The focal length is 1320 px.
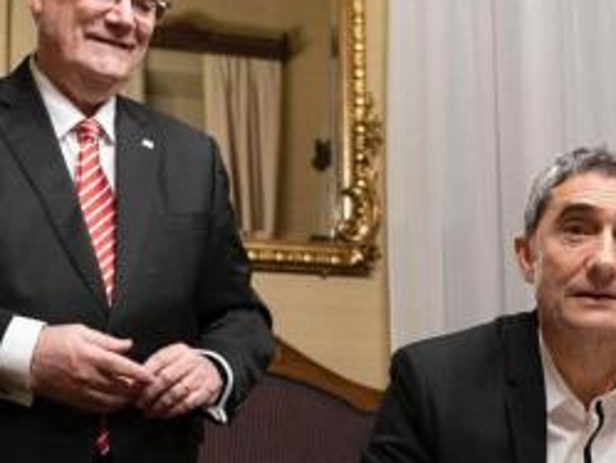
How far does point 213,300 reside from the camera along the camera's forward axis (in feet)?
7.32

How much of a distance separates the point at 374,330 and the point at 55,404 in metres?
2.29

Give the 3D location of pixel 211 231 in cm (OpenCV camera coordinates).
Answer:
(-16, 0, 221)

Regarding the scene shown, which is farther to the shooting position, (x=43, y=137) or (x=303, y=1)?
(x=303, y=1)

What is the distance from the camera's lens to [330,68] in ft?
13.7

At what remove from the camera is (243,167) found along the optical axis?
13.1 feet

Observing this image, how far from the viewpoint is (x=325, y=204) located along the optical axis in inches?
161

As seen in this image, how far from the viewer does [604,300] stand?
1.96m

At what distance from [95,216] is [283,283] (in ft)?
6.36

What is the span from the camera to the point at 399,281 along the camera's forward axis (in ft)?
13.3

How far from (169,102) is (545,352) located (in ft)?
7.10

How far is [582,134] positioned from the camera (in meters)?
4.44

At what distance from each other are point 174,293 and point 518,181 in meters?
2.38

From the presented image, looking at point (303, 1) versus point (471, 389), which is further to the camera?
point (303, 1)

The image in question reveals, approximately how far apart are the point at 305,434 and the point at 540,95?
1.50m

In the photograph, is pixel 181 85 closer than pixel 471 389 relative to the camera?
No

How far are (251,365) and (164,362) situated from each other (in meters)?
0.24

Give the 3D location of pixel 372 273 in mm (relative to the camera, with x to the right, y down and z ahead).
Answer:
(201, 133, 4132)

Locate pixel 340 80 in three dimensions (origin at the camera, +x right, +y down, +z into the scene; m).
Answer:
(0.10, -0.47, 4.16)

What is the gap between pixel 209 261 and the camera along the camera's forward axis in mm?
2220

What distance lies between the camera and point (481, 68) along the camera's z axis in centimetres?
429
